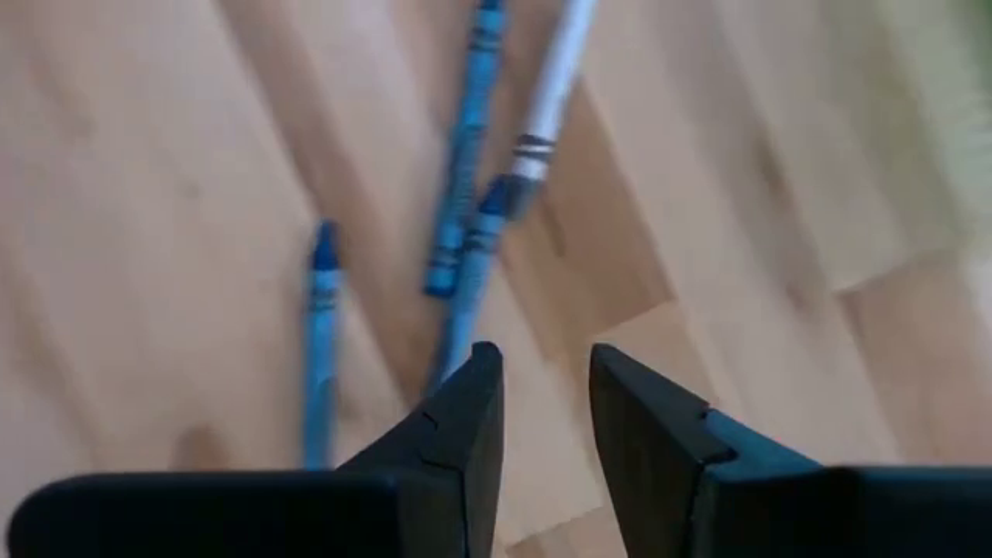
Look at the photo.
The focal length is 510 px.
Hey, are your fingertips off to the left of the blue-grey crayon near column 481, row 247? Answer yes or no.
No.
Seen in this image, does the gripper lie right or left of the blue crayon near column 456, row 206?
Right.
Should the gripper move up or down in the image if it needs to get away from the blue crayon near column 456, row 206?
Down.
